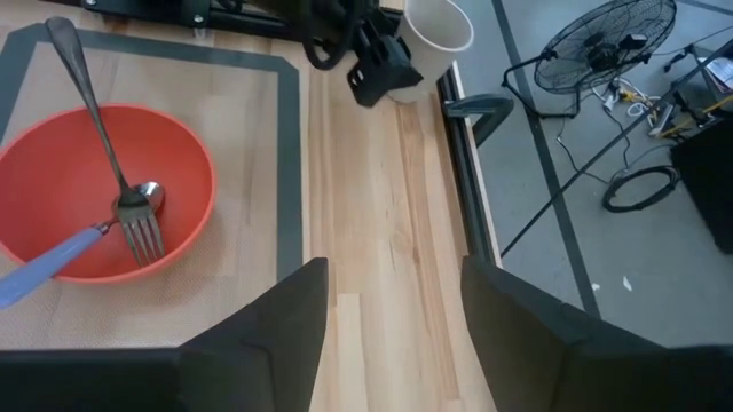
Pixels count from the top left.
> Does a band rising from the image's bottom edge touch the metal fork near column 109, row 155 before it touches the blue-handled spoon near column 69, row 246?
no
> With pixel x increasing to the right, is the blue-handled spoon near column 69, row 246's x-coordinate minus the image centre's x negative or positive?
negative
